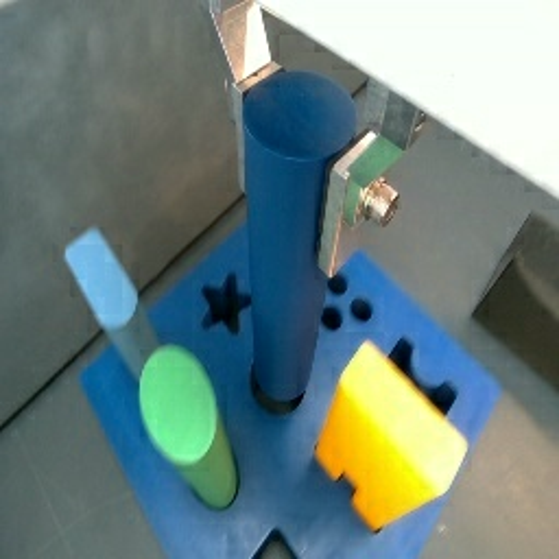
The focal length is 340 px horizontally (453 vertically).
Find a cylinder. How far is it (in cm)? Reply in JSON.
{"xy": [180, 411], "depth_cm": 14.6}
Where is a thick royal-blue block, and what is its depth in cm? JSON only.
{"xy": [295, 123], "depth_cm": 12.1}
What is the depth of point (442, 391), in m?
0.268
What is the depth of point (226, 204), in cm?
38.5
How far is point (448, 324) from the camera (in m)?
0.334
